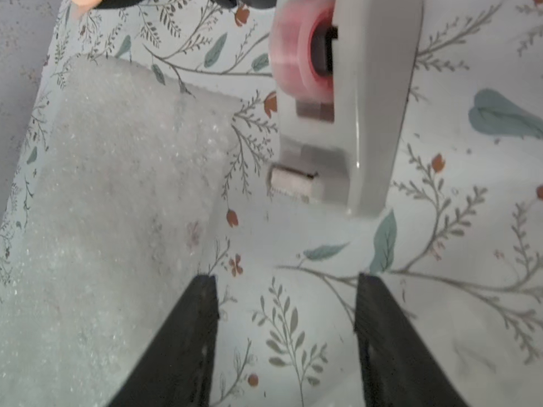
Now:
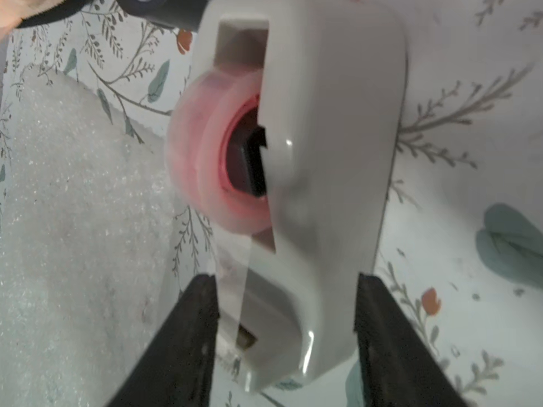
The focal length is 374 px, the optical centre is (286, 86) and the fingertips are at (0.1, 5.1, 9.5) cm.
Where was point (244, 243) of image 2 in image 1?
[306, 127]
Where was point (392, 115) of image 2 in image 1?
[413, 43]
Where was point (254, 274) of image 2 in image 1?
[312, 147]
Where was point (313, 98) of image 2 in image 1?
[369, 9]
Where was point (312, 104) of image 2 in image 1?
[368, 13]
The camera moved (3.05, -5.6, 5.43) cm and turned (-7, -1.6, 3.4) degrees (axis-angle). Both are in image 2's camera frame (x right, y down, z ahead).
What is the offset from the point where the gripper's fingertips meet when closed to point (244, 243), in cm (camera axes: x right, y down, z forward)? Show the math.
Same point in image 1: (306, 127)
Lens distortion: small
Without the rotation = (306, 127) rotated by (7, 1.6, -3.4) degrees = (317, 80)
Parallax in y = 80 - 243 = -163 px
Pixels from centre = 80 - 86 = -6 px
Depth = (focal length × move down - pixels from centre × move ahead) / parallax = (374 × (-5.6) - (-6) × 5.43) / (-163) = (-2094.4 - (-32.58)) / (-163) = -2061.82 / (-163) = 12.6 cm
Right of the camera ≈ -1.4 cm
Down from the camera ≈ 5.0 cm
Offset = (right, down, depth) - fingertips = (-1.4, 5.0, 12.6) - (0.1, 5.1, 9.5) = (-1.5, -0.1, 3.1) cm
Between the fingers? no
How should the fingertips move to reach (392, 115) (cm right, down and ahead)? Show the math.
Same point in image 1: (413, 43)
Lens distortion: small
Without the rotation = (413, 43) rotated by (7, 1.6, -3.4) degrees = (424, -13)
Parallax in y = -13 - 115 = -128 px
Pixels from centre = -13 - 86 = -99 px
Depth = (focal length × move down - pixels from centre × move ahead) / parallax = (374 × (-5.6) - (-99) × 5.43) / (-128) = (-2094.4 - (-537.57)) / (-128) = -1556.83 / (-128) = 12.2 cm
Right of the camera = (x - centre x) × depth / focal length = (392 - 286) × 12.2 / 374 = 3.5 cm
Down from the camera = (y - centre y) × depth / focal length = (115 - 86) × 12.2 / 374 = 0.9 cm
Offset = (right, down, depth) - fingertips = (3.5, 0.9, 12.2) - (0.1, 5.1, 9.5) = (3.4, -4.2, 2.7) cm
Between the fingers? no
